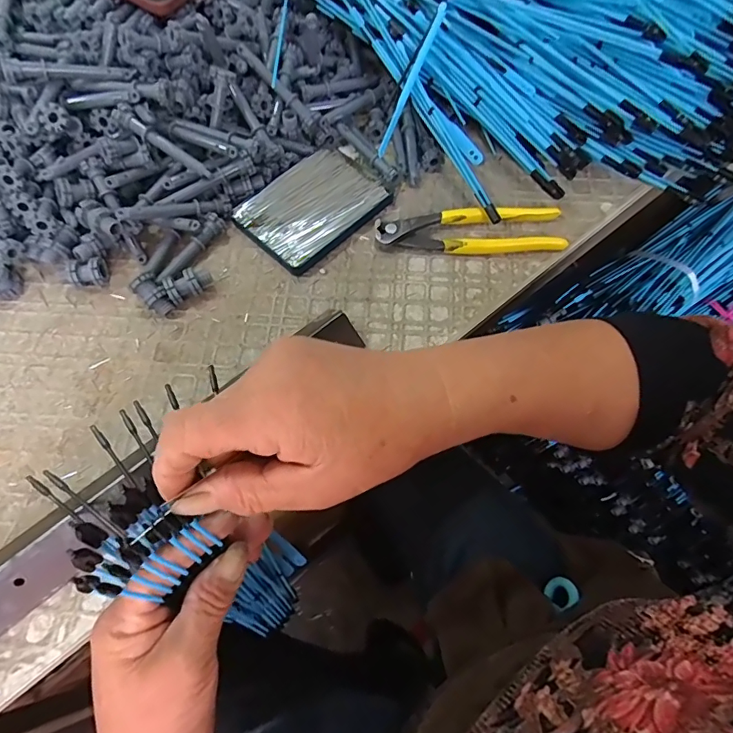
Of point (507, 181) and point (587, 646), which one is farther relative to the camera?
point (507, 181)

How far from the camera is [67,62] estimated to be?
430mm

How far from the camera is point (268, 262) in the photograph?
1.407 ft

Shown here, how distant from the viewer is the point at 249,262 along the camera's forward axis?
1.413ft

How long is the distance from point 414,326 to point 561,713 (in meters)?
0.266

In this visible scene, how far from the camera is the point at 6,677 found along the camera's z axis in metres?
0.295

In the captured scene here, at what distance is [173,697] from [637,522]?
78.0 cm

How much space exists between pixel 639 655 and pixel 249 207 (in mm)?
433

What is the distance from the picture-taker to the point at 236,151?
43.0 cm

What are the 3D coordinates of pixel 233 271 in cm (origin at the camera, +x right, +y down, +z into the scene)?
(-11.9, -8.5, 42.8)

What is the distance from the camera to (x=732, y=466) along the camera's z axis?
23.0 cm

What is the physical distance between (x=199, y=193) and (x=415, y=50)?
0.242m

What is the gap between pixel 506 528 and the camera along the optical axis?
508mm

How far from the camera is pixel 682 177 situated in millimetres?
429

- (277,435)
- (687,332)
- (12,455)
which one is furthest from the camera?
(12,455)

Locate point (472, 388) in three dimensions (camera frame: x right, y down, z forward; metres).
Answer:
(0.048, 0.010, 0.214)

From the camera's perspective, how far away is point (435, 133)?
0.450 m

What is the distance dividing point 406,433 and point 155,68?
0.442m

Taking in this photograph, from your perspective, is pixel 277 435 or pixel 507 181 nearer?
pixel 277 435

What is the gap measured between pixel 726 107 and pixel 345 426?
44.9cm

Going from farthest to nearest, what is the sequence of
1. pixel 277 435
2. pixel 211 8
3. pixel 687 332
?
pixel 211 8
pixel 687 332
pixel 277 435

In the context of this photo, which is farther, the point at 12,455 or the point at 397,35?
the point at 397,35

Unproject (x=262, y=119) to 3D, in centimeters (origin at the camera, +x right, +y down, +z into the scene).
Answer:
(-10.1, -23.9, 46.2)
